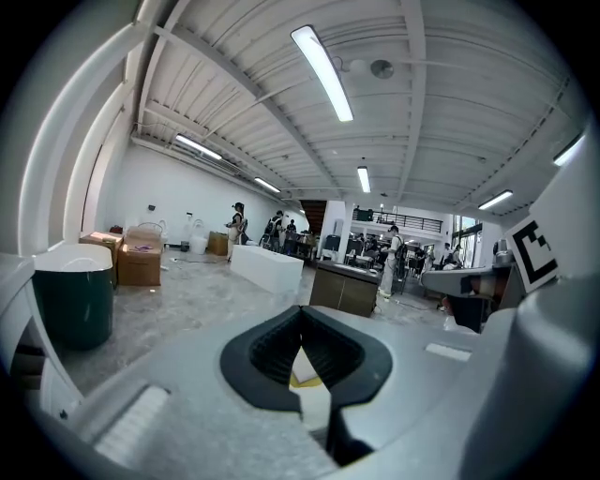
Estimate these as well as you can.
Next, the distance between the surface at (352, 241) and the surface at (208, 243). Use meters. Just the number.
4.61
The surface at (367, 142) further away than the surface at (351, 242)? (yes/no)
No.
Tell me the distance from the viewpoint to the surface at (173, 267). Use meters. Just the number.
2.05
Distance of the surface at (352, 241) from the lens in meters? Just the number.
4.50
How far back from the lens is the surface at (275, 171) in meters? Just the number.
3.85
